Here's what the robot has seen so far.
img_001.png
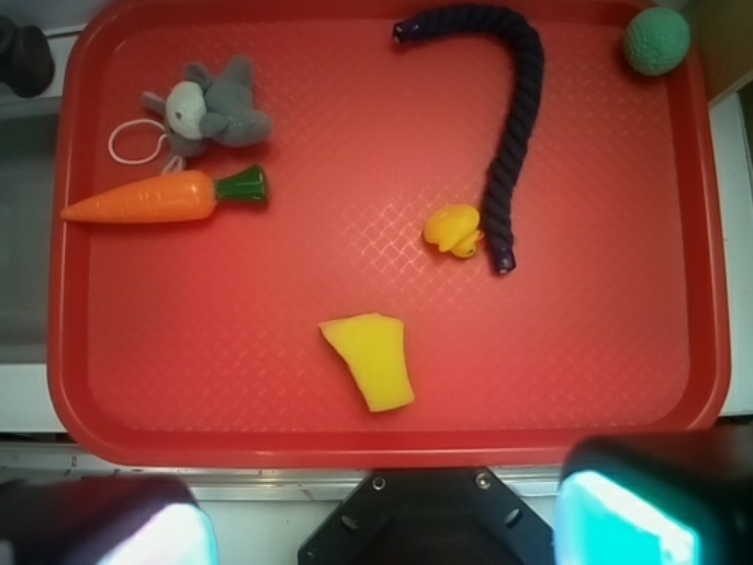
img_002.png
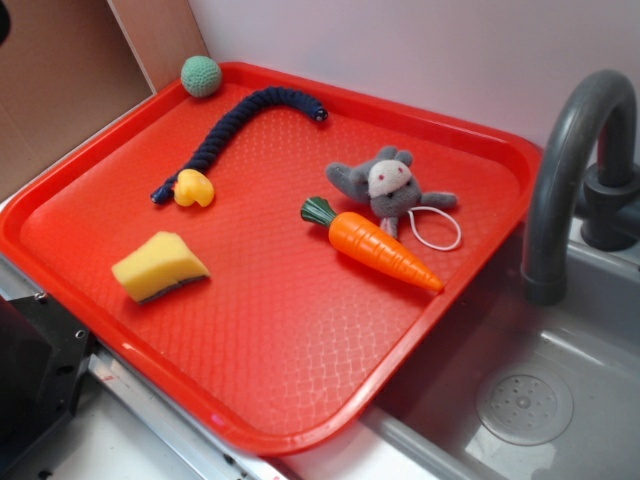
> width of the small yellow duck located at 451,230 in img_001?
About 3.4 centimeters
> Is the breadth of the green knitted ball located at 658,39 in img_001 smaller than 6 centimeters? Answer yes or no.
Yes
